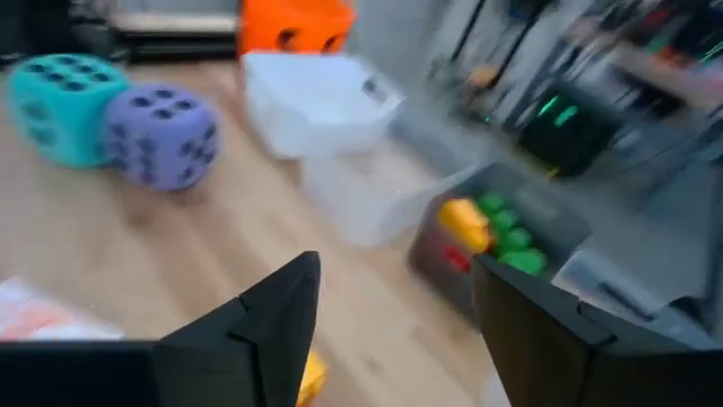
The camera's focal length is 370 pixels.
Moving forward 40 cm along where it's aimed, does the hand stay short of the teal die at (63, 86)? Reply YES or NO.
NO.

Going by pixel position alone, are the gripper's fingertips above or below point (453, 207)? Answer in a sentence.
In the photo, the gripper's fingertips are below point (453, 207).

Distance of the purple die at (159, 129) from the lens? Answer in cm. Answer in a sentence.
It's 32.7 cm away.

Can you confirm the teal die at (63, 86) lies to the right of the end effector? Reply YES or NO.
NO.

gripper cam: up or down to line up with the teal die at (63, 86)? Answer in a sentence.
I'd say up.

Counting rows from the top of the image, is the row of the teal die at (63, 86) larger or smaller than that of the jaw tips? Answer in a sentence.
The row number is smaller for the teal die at (63, 86).

